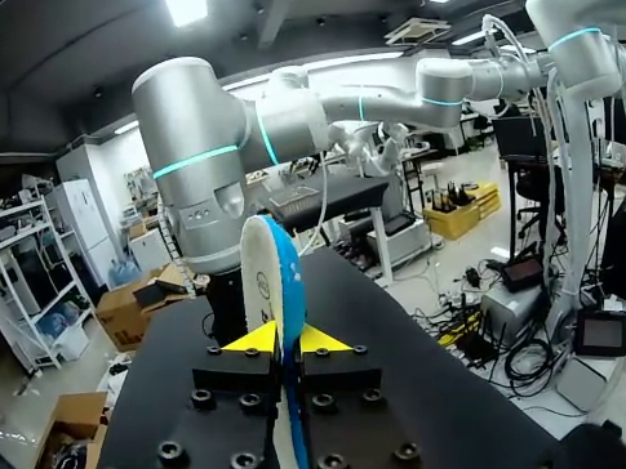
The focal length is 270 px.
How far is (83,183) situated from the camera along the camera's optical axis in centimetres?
327.8

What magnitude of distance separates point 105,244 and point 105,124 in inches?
85.42

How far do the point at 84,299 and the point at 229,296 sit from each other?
12.432ft

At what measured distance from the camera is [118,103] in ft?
11.392

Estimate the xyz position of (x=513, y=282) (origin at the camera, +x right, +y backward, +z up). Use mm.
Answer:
(899, -966, -222)

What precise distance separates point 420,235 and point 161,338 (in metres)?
1.899

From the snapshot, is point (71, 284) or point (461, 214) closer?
point (461, 214)

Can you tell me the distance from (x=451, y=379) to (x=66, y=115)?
587.4 centimetres

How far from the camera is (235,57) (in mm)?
3893

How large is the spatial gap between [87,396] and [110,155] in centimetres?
477.1

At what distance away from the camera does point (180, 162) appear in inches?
9.03

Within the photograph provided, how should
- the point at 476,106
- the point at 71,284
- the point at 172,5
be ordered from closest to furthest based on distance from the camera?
the point at 172,5 → the point at 71,284 → the point at 476,106

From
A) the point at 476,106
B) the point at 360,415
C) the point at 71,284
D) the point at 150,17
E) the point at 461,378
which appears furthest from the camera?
the point at 476,106

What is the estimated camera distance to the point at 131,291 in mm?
1587

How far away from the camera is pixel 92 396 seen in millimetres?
889

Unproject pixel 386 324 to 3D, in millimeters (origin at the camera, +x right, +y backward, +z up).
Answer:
(150, -516, -180)

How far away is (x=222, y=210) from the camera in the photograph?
0.254m

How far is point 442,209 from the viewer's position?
227.1 centimetres

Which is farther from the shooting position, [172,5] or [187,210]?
[172,5]

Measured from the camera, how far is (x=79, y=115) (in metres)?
3.211

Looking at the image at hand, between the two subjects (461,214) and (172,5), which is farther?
(461,214)

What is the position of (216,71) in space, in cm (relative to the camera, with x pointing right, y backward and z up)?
(-162.7, -390.1, 283.6)

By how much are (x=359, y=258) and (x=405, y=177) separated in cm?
78.2
